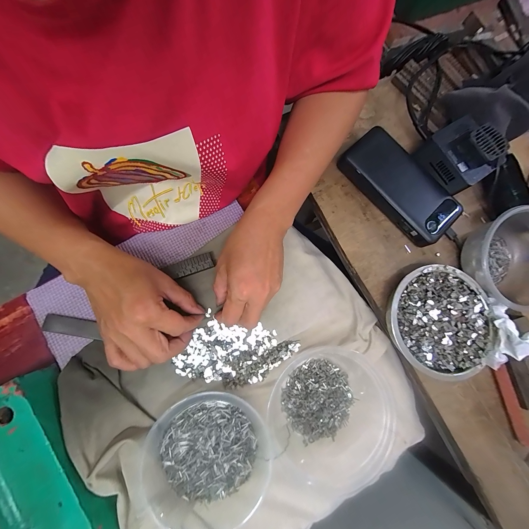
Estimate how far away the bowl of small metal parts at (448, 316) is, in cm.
26.5
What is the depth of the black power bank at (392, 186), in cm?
29.5
